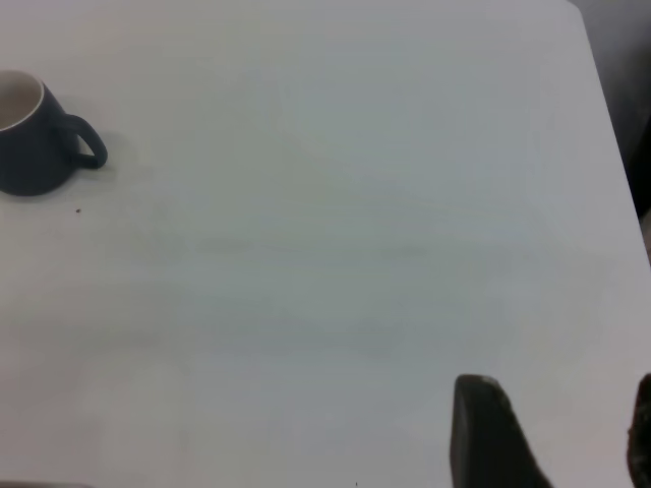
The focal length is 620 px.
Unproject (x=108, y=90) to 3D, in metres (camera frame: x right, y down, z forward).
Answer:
(-0.222, -0.167, 0.655)

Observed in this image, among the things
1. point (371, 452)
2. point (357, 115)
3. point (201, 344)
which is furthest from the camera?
point (357, 115)

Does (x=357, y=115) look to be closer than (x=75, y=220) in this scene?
No

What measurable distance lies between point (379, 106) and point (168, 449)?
1.272 ft

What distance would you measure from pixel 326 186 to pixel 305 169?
29 millimetres

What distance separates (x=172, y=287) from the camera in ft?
1.741

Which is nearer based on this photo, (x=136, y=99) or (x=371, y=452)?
(x=371, y=452)

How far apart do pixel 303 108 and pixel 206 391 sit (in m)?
0.309

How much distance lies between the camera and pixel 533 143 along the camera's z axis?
2.000 ft

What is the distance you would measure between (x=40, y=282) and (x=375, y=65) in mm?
400

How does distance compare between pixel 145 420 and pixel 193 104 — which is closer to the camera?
pixel 145 420

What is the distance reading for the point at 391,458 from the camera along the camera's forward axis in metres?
0.454

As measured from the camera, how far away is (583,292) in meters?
0.523

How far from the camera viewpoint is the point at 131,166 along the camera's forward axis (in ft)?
1.973

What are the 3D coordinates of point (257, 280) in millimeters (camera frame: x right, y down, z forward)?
(-54, 27, 533)

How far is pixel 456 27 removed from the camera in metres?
0.701

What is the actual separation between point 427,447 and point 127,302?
0.270 m

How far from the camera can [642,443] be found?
12.3cm

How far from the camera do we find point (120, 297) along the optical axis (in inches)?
20.70

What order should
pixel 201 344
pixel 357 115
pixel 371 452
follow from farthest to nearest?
1. pixel 357 115
2. pixel 201 344
3. pixel 371 452

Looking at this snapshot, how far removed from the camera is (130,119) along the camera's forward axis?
634 mm

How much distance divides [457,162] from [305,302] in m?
0.209

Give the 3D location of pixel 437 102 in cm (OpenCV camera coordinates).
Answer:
(12.2, -15.2, 64.1)
